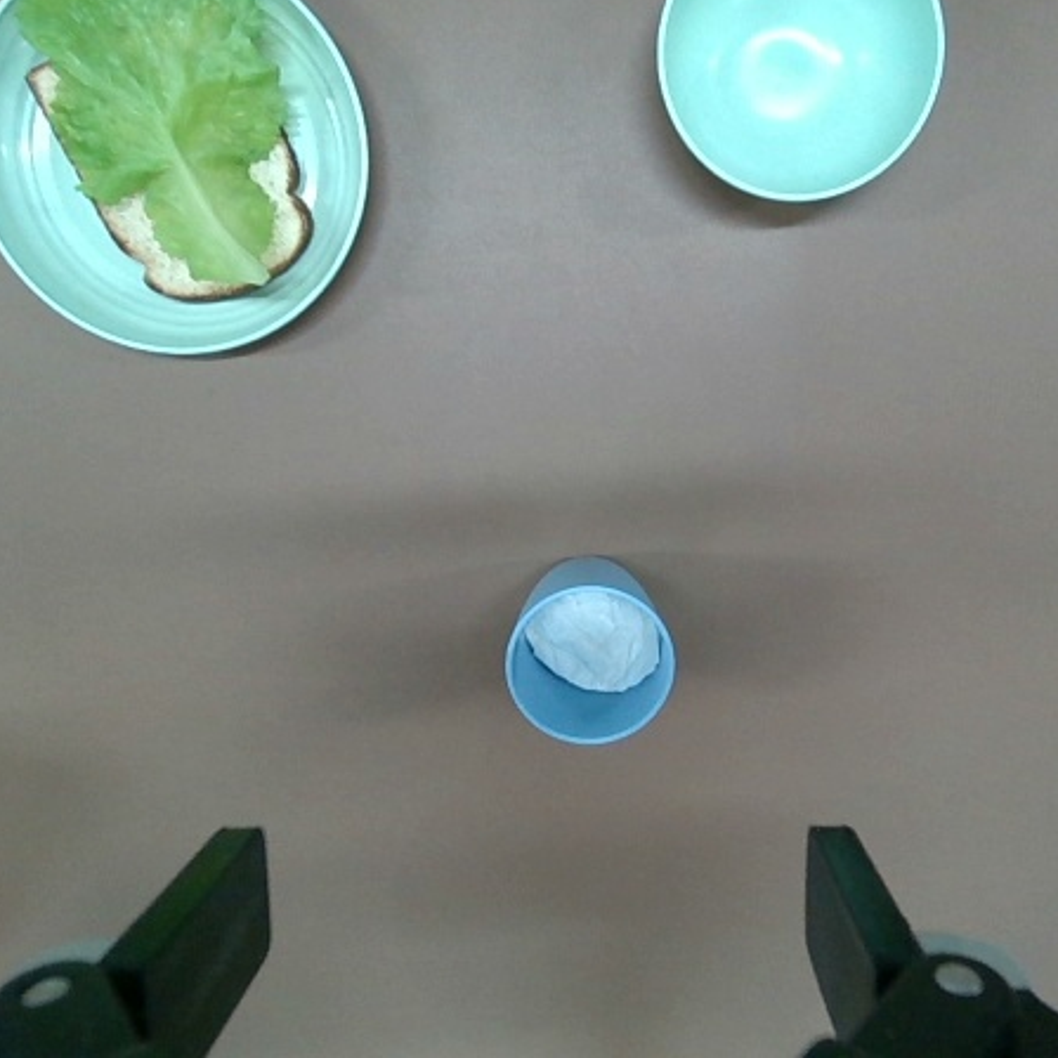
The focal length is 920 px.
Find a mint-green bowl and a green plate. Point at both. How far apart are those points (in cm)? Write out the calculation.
Mint-green bowl: pixel (804, 41), depth ≈ 46.8 cm
Green plate: pixel (48, 230), depth ≈ 47.5 cm
Offset in the image plane ≈ 40.5 cm
Depth offset = 47.5 - 46.8 = 0.7 cm
Straight-line distance = √(offset in the image plane² + depth offset²) = √(40.5² + 0.7²) = 40.5 cm
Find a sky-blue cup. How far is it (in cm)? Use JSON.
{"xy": [572, 714], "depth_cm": 46.7}
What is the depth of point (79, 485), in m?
0.511
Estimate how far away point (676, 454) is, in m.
0.519
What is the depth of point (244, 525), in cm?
51.8
